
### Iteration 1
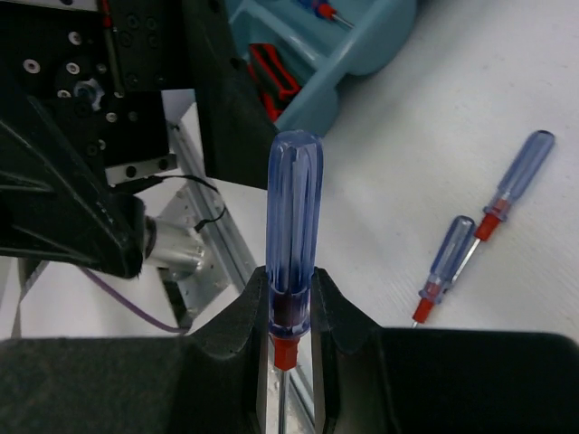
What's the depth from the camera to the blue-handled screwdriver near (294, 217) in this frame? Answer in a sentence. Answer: The camera is separated from the blue-handled screwdriver near (294, 217) by 119 mm.
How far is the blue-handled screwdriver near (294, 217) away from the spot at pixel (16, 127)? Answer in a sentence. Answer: The blue-handled screwdriver near (294, 217) and the spot at pixel (16, 127) sit about 89 mm from each other.
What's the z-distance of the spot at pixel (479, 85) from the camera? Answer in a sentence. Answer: The spot at pixel (479, 85) lies at roughly 340 mm from the camera.

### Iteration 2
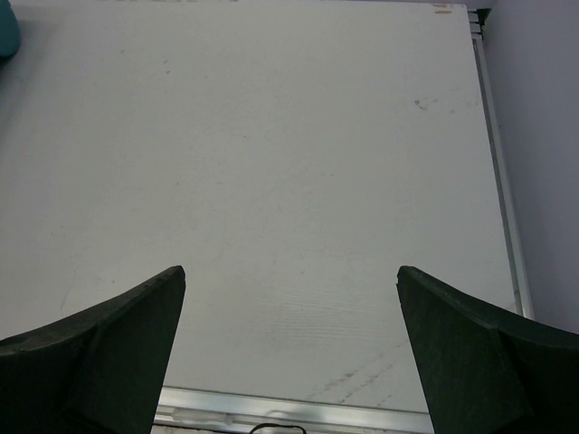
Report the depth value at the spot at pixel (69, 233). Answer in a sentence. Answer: From the viewpoint of this photo, the spot at pixel (69, 233) is 489 mm away.
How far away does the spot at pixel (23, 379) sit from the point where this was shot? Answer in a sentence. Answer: Seen from the camera, the spot at pixel (23, 379) lies at a depth of 61 mm.
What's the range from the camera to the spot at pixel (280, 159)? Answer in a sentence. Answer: The distance between the lens and the spot at pixel (280, 159) is 528 mm.
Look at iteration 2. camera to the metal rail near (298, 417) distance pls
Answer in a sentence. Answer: In camera coordinates, the metal rail near (298, 417) has a depth of 391 mm.
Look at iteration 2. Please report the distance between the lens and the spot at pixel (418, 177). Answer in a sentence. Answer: In camera coordinates, the spot at pixel (418, 177) has a depth of 510 mm.
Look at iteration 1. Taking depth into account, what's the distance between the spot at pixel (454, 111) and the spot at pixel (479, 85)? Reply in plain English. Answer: Straight-line distance, the spot at pixel (454, 111) to the spot at pixel (479, 85): 32 mm.
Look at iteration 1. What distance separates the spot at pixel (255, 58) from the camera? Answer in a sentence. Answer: The z-distance from the camera to the spot at pixel (255, 58) is 468 mm.
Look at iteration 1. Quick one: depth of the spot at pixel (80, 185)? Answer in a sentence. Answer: Measured from the camera, the spot at pixel (80, 185) is 107 mm away.
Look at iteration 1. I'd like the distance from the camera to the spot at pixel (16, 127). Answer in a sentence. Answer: The range from the camera to the spot at pixel (16, 127) is 106 mm.
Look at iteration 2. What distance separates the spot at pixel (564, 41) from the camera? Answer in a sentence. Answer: The distance between the lens and the spot at pixel (564, 41) is 454 mm.
